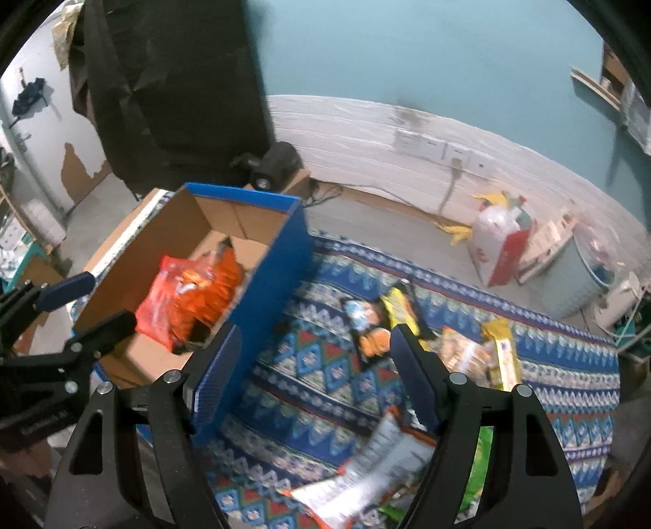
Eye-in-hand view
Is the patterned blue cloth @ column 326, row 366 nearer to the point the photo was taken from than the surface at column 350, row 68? yes
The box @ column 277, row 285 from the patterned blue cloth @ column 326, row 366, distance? 11.0 centimeters
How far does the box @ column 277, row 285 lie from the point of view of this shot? 28.3 centimeters, roughly.
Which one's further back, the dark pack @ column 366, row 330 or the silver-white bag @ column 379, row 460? The dark pack.
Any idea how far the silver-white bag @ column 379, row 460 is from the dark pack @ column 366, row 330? Somewhere around 14.4 centimeters.
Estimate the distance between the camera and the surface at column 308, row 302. Looks like 31.7 centimeters.
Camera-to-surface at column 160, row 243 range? Approximately 34.5 centimeters.
